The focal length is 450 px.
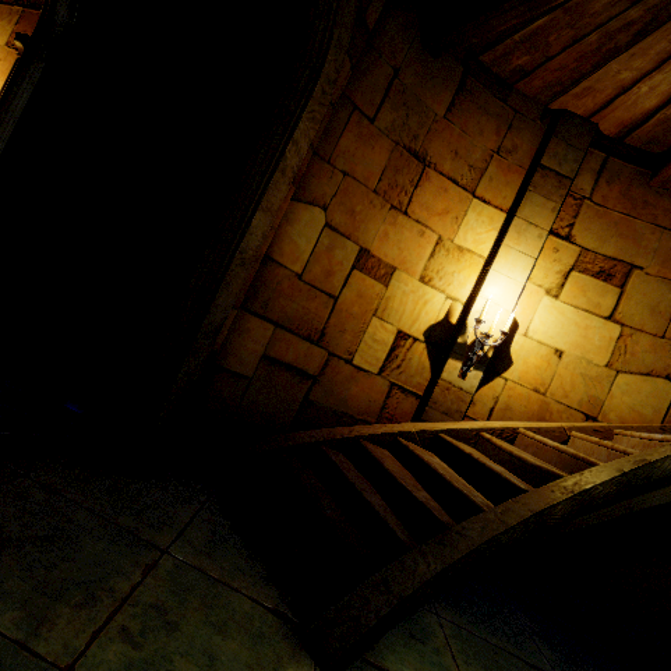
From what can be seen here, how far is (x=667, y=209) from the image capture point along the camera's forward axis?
5.84 m

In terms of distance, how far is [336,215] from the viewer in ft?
16.5

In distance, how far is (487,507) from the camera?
3562 millimetres

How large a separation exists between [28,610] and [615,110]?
707cm

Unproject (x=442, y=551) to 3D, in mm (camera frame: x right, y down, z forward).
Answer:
(708, 1445, 3129)

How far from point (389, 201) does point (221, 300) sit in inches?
96.5

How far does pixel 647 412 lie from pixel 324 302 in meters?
3.99

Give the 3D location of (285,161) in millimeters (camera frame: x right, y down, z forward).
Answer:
(-484, -1656, 4133)

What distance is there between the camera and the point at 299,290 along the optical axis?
16.3 ft

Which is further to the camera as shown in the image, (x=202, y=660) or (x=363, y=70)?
(x=363, y=70)

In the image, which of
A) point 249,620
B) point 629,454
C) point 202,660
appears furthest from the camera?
point 629,454

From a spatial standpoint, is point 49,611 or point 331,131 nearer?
point 49,611

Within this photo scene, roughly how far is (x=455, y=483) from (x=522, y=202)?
12.0 feet

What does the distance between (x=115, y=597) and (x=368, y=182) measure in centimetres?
451

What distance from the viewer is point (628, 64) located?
4805 mm

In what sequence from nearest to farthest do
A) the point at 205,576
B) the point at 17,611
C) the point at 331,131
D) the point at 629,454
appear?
the point at 17,611 < the point at 205,576 < the point at 629,454 < the point at 331,131

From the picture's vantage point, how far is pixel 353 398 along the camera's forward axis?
5568 millimetres

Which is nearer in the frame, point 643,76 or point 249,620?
point 249,620

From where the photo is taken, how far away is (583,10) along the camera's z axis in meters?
4.40

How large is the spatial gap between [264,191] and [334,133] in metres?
1.28

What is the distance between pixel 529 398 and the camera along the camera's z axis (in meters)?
5.84

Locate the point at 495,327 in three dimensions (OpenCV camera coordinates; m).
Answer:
(1.96, -0.12, 5.71)

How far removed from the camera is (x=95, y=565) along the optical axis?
2503 millimetres
